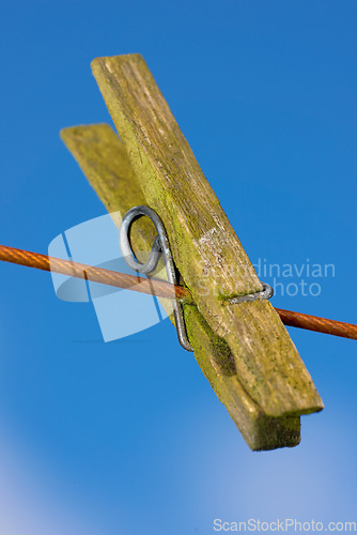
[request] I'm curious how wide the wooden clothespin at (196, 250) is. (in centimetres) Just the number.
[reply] 1.1
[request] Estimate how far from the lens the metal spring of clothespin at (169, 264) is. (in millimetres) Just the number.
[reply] 152
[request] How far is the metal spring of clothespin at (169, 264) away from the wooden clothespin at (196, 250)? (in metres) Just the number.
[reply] 0.007
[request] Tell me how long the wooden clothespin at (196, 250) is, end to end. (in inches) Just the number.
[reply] 2.8
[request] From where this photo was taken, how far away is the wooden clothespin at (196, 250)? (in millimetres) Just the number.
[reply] 147
